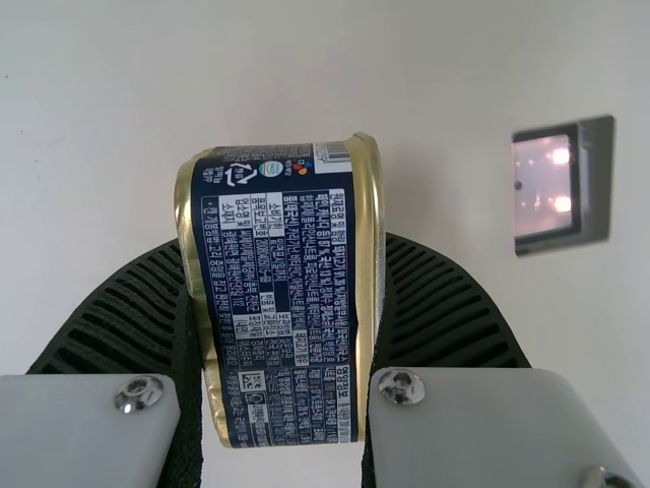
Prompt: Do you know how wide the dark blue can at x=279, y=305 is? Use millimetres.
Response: About 44 millimetres

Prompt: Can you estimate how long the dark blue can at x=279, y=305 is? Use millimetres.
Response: About 79 millimetres

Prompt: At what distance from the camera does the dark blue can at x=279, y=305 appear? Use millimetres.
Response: About 95 millimetres

